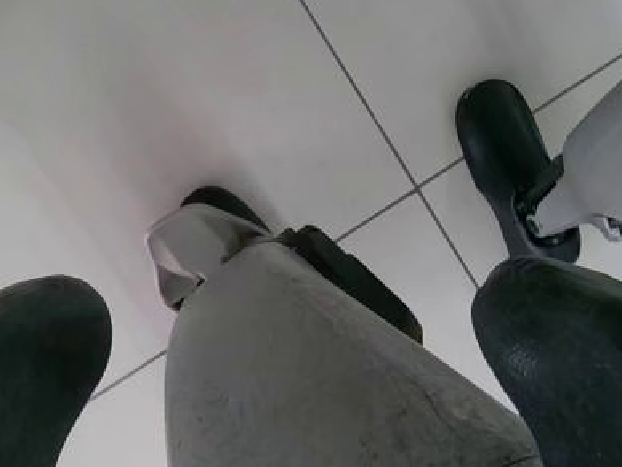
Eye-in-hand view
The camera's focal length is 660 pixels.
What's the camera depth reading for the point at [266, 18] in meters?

0.593 m

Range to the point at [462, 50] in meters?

0.629 m

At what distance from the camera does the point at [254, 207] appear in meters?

0.618 m

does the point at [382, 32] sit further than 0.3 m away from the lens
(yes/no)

yes

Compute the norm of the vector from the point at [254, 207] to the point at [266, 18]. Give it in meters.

0.172 m

